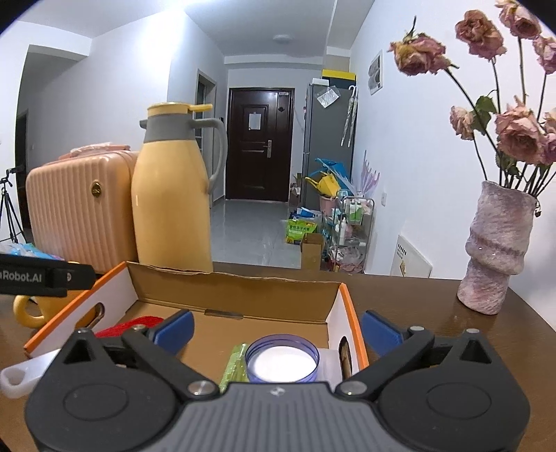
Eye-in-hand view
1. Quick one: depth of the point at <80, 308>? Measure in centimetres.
24.6
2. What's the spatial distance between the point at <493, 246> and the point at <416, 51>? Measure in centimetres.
33.8
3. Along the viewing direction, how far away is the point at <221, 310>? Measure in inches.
14.5
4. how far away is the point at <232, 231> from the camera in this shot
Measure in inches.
126.7
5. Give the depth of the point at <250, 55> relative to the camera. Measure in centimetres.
350.9
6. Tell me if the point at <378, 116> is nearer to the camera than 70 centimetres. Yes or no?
no
